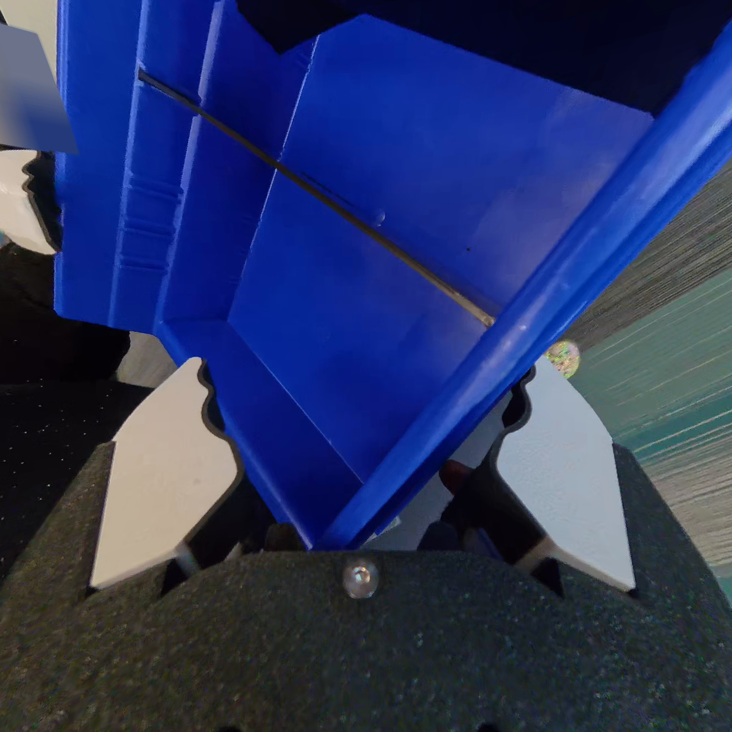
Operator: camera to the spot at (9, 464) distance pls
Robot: It's about 19.4 centimetres away.
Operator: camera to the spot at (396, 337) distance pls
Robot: It's about 17.1 centimetres away.
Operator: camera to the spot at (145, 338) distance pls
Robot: It's about 185.2 centimetres away.
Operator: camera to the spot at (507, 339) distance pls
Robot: It's about 6.6 centimetres away.
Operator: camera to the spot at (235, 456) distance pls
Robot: It's about 7.7 centimetres away.
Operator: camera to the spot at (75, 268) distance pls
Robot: It's about 17.7 centimetres away.
